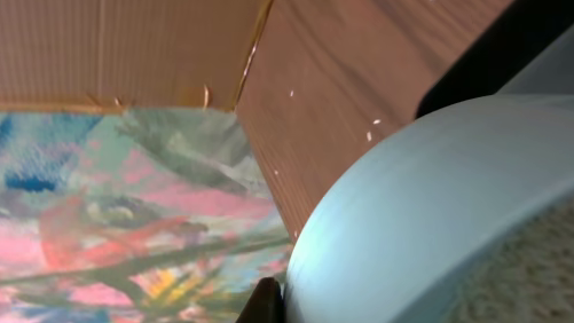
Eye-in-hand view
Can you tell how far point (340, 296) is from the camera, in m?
0.068 m

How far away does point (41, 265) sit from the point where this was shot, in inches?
26.0 in

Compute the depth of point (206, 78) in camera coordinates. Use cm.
49.7 cm

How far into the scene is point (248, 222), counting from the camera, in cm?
81.9 cm

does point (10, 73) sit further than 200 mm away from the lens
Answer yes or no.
Yes

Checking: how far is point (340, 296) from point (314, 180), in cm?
30.9 cm

